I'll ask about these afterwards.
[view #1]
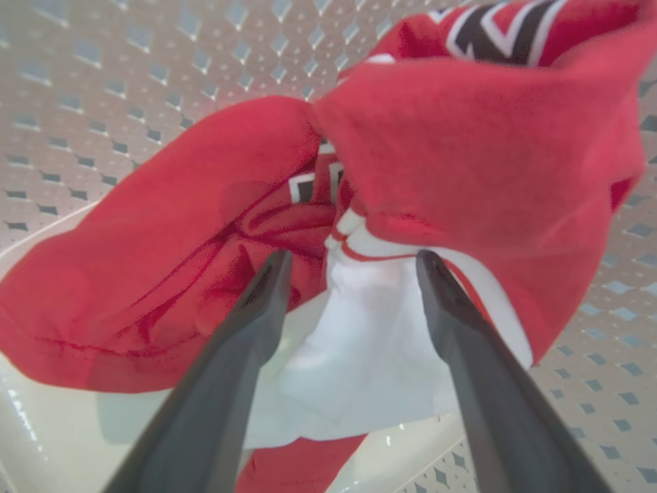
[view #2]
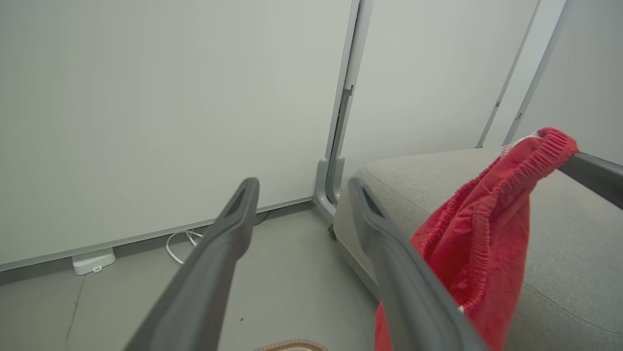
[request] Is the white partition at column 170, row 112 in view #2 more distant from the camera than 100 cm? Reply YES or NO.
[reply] NO
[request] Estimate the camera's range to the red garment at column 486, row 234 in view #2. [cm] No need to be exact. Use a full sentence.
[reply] The distance between the lens and the red garment at column 486, row 234 in view #2 is 17 cm.
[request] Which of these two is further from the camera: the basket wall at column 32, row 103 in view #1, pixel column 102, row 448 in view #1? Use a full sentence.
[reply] For the basket wall at column 32, row 103 in view #1 versus pixel column 102, row 448 in view #1, the deeper object is pixel column 102, row 448 in view #1.
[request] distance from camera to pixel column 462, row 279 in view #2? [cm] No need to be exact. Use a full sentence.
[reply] Pixel column 462, row 279 in view #2 sits 18 cm from the camera.
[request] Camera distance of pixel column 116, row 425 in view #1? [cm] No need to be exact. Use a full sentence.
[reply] Pixel column 116, row 425 in view #1 sits 16 cm from the camera.
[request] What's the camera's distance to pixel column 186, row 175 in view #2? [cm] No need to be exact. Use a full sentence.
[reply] Seen from the camera, pixel column 186, row 175 in view #2 lies at a depth of 64 cm.
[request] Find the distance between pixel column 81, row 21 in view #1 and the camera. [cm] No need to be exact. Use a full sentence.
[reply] The picture puts pixel column 81, row 21 in view #1 at a depth of 8 cm.
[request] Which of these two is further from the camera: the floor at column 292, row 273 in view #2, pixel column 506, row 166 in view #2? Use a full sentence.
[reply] Depth comparison of the floor at column 292, row 273 in view #2 and pixel column 506, row 166 in view #2: the farther is the floor at column 292, row 273 in view #2.
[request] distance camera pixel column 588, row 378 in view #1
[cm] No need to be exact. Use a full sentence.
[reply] The distance between the lens and pixel column 588, row 378 in view #1 is 14 cm.
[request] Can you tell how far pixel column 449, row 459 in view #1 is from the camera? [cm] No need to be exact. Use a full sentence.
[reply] Looking through the camera, pixel column 449, row 459 in view #1 is about 17 cm away.
